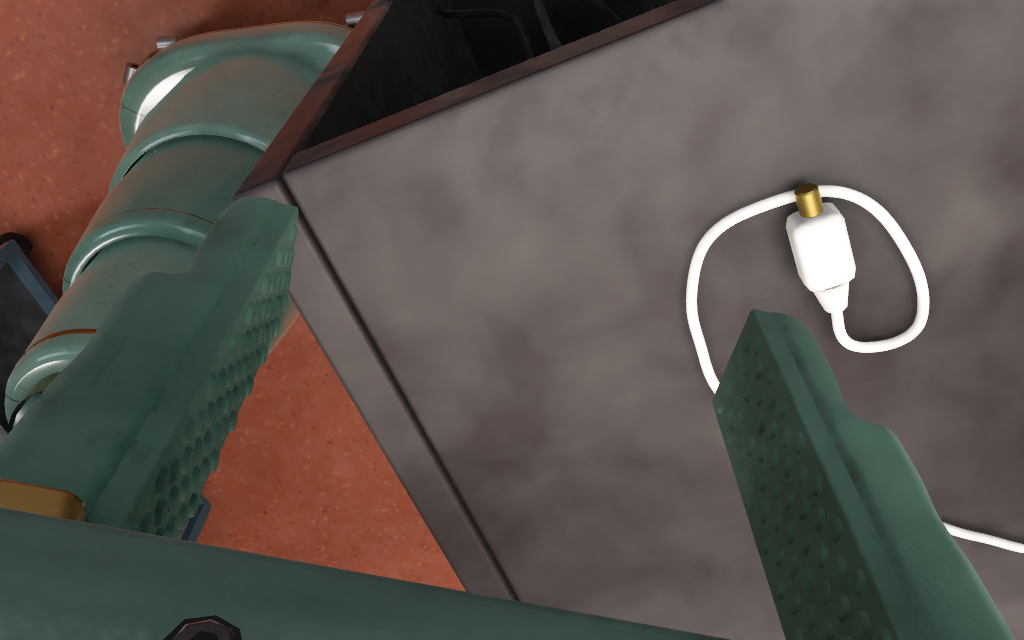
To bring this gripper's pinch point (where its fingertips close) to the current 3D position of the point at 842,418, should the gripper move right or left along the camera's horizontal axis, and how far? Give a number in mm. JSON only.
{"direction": "right", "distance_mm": 44}

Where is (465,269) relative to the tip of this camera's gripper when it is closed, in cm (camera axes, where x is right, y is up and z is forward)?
(-1.8, 1.6, 17.8)

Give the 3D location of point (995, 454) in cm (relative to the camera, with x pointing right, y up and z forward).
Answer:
(19.6, -5.5, 37.0)

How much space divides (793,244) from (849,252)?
19 mm

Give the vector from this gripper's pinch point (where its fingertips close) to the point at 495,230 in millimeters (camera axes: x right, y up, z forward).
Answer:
(-7, 30, 170)

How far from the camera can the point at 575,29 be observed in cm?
82.5

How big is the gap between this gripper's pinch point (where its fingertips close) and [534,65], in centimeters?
17.1

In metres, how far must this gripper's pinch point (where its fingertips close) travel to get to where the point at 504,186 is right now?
0.167

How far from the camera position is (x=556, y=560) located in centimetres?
40.2

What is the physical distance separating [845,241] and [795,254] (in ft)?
0.055

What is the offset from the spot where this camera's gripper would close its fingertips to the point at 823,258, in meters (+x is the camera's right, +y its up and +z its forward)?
(0.105, 0.019, 0.156)

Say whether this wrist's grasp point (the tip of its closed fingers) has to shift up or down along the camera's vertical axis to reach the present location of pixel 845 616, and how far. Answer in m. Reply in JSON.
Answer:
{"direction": "down", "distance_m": 0.035}

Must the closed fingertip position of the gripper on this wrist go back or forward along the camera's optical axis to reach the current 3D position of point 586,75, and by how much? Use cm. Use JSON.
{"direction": "forward", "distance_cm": 14.2}

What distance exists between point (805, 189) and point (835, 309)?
47 mm

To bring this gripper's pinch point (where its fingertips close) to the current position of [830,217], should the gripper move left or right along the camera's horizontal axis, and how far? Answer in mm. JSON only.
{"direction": "right", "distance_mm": 105}

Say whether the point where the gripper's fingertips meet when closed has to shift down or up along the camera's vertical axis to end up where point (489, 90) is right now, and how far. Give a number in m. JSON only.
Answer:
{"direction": "up", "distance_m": 0.073}

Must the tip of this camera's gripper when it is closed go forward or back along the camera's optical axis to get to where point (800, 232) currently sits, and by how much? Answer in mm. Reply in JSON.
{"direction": "forward", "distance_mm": 153}

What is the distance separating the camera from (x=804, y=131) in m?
0.303

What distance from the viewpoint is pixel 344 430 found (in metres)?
2.066

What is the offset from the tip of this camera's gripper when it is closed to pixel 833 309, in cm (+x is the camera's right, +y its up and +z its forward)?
(11.3, 0.2, 17.1)
